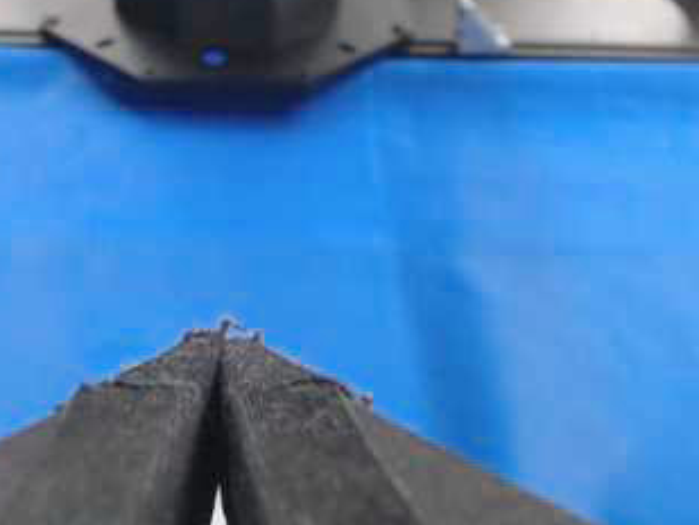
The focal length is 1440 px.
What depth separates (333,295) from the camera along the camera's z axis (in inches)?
26.35

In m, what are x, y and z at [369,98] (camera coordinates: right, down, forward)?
(0.011, -0.090, 0.797)

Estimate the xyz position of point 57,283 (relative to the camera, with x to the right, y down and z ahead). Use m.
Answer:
(-0.136, 0.010, 0.662)

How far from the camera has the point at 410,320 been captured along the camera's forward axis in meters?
0.659

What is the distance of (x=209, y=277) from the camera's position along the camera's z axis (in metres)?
0.674

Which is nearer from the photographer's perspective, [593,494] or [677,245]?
[593,494]

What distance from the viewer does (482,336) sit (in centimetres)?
65.9

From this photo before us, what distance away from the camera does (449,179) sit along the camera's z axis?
0.753 metres

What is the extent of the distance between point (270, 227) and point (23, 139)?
14.9cm

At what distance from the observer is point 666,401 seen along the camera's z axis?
63.4 centimetres

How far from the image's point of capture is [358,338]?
0.645 metres

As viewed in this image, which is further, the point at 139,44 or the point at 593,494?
the point at 139,44

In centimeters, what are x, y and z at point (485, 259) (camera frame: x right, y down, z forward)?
(6.5, -0.1, 70.4)

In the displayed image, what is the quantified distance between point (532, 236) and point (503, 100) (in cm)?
11.3

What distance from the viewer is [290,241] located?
69.9cm

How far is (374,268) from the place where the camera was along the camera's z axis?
0.687 m

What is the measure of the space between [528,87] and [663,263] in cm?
15.2

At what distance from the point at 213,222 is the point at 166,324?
0.081 metres

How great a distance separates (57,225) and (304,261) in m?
0.123

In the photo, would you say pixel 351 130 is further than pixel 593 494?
Yes
